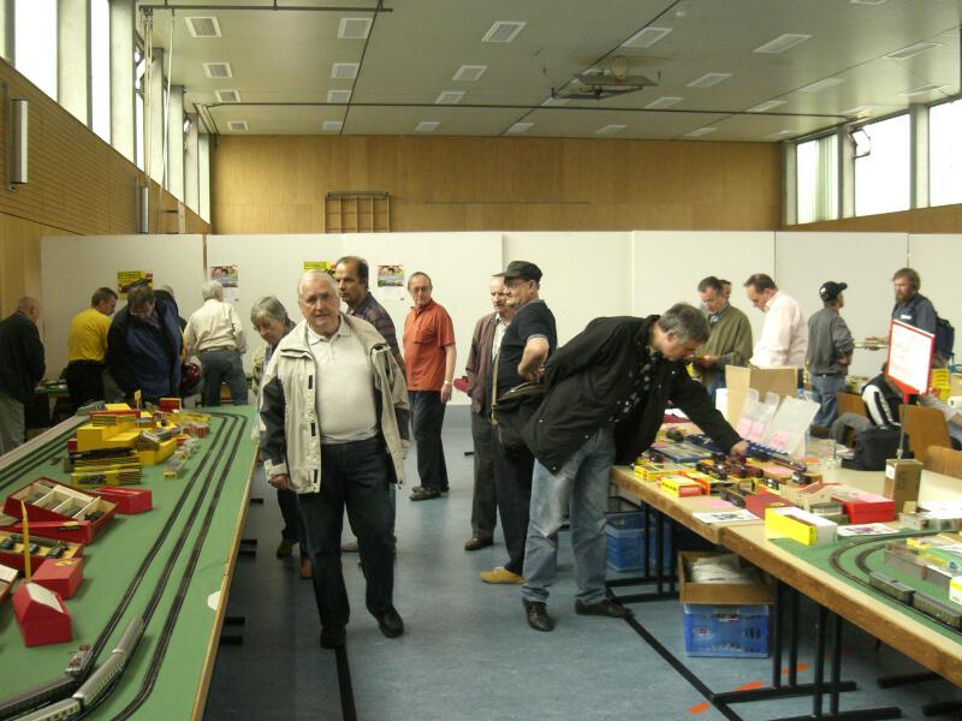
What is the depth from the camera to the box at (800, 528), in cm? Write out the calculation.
Edge pixels: (764, 517), (837, 535)
True size across the line of sight ≈ 27.6 cm
Size in the image = sqrt((837 - 764)^2 + (535 - 517)^2) = 75 px
Focal length ≈ 1060 px
Depth = focal length * true size / size in the image = 1060 * 27.6 / 75 = 390.1 cm
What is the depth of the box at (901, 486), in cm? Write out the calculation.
Edge pixels: (902, 458), (902, 513)
True size across the line of sight ≈ 21.2 cm
Size in the image = 513 - 458 = 55 px
Depth = focal length * true size / size in the image = 1060 * 21.2 / 55 = 408.6 cm
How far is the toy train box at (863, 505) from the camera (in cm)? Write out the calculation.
Edge pixels: (831, 499), (896, 516)
True size across the line of sight ≈ 25.8 cm
Size in the image = sqrt((896 - 831)^2 + (516 - 499)^2) = 67 px
Depth = focal length * true size / size in the image = 1060 * 25.8 / 67 = 408.2 cm
